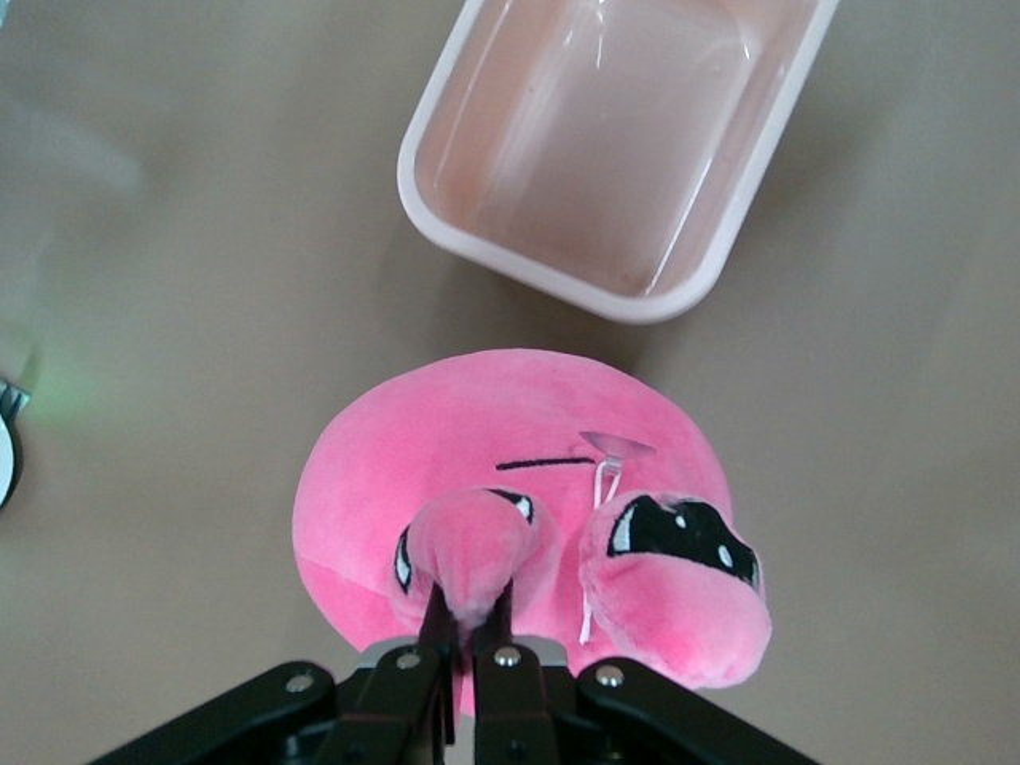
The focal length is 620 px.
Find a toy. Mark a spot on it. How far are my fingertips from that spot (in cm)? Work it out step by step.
Where the fingertips would meet: pixel (473, 609), depth: about 16.4 cm
Toy: pixel (536, 469), depth: about 20.2 cm
Ahead = object depth - fingertip depth = 20.2 - 16.4 = 3.8 cm
Right of the fingertips: about 1.8 cm
Down from the fingertips: about -3.2 cm
Total distance = sqrt(ahead^2 + right^2 + down^2) = sqrt(3.8^2 + 1.8^2 + (-3.2)^2) = 5.3 cm
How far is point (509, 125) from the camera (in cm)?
56.6
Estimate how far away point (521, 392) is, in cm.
22.7
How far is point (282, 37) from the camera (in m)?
0.601
